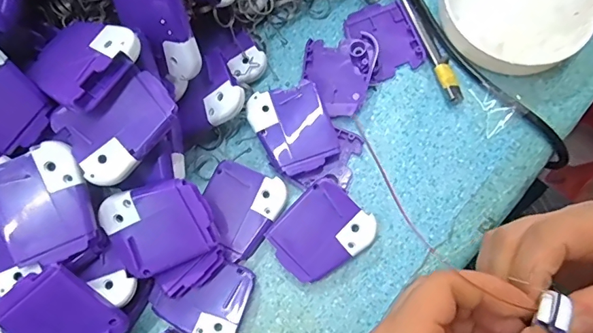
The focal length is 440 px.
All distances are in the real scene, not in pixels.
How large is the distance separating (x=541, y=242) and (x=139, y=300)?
22.8 cm

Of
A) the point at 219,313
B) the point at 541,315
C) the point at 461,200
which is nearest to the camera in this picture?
the point at 541,315

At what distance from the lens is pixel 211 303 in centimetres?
27.8

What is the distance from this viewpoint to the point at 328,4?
1.122ft

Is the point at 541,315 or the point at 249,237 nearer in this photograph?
the point at 541,315

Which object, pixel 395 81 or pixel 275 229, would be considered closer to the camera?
pixel 275 229

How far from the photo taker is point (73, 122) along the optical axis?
24.2 cm

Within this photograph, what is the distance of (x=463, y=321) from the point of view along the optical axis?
22.3 centimetres

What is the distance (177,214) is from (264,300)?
8.4 cm

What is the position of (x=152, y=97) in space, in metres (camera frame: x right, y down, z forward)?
(-0.080, -0.038, 0.245)

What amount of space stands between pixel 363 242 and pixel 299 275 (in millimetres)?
47

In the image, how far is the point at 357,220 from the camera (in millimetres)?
286

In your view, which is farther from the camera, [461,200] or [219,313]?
[461,200]

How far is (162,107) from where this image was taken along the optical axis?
245 millimetres

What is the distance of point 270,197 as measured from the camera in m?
0.297

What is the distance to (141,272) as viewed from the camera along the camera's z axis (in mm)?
265

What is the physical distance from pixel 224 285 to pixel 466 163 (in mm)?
184

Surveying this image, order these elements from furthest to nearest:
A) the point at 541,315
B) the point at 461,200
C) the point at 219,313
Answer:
1. the point at 461,200
2. the point at 219,313
3. the point at 541,315

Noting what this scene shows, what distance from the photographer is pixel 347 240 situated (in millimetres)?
285

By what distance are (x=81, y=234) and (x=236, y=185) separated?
0.328 ft

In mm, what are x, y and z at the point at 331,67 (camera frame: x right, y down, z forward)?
(26, -73, 325)

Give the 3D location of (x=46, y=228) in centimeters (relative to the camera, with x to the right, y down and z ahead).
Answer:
(-13.8, 3.4, 24.3)

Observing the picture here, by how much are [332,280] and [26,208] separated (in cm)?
18.7
